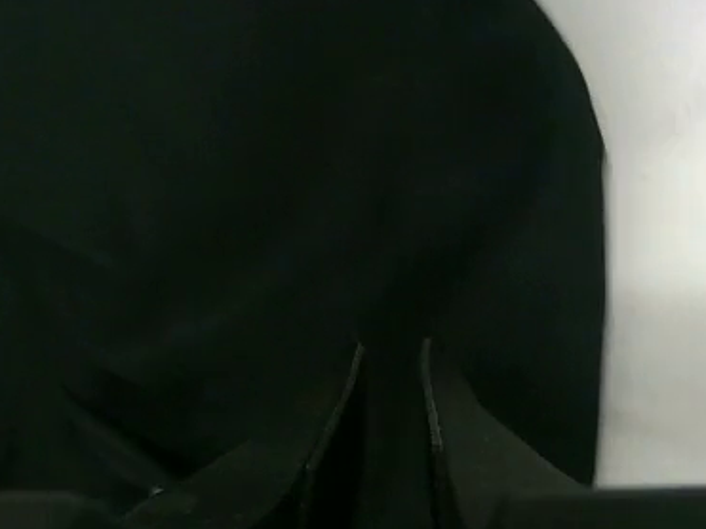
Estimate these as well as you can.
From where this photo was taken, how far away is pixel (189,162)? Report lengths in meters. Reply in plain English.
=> Measured from the camera, pixel (189,162) is 0.224 meters away.
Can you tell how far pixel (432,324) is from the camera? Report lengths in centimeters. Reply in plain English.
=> Pixel (432,324) is at a depth of 20.3 centimeters.
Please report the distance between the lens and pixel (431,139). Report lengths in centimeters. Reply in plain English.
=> In this image, the depth of pixel (431,139) is roughly 19.6 centimeters.
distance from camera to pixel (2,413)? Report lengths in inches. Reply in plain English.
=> Along the camera's viewing axis, pixel (2,413) is 11.3 inches out.
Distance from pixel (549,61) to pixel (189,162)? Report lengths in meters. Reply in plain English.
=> Pixel (189,162) and pixel (549,61) are 0.107 meters apart.
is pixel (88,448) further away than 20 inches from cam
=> nope
